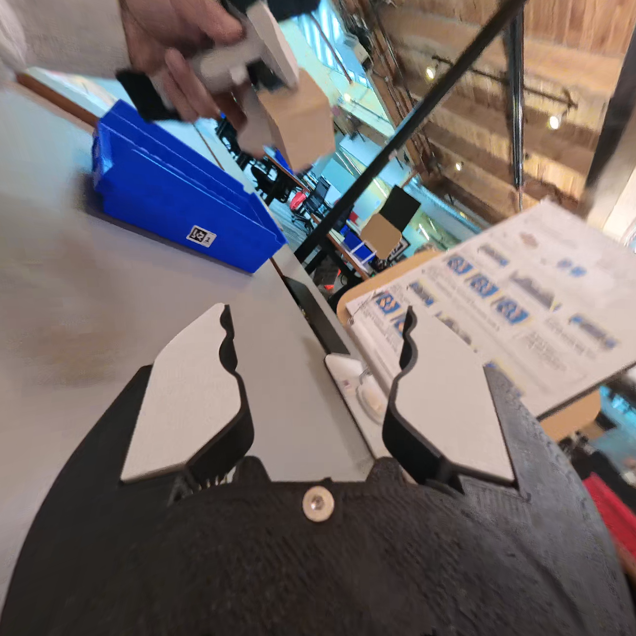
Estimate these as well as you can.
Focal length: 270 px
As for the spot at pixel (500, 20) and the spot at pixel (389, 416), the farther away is the spot at pixel (500, 20).
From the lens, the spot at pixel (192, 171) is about 54.5 centimeters away.
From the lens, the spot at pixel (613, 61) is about 241.0 centimeters away.
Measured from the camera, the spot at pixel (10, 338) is 19.8 centimeters away.
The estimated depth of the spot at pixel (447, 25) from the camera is 349.2 centimeters.
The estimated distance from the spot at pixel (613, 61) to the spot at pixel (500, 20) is 314.4 centimeters.
